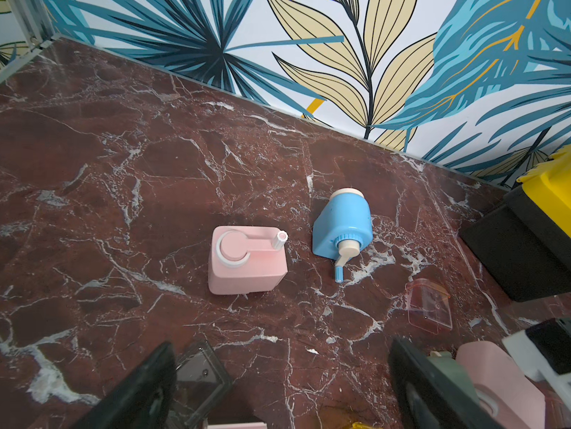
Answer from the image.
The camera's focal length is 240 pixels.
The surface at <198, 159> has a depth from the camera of 0.371 m.
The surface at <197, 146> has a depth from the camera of 0.382 m.
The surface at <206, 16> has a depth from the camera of 0.409 m.
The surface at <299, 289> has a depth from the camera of 0.318 m.
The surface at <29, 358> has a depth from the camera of 0.207 m.
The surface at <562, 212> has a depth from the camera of 0.340 m.
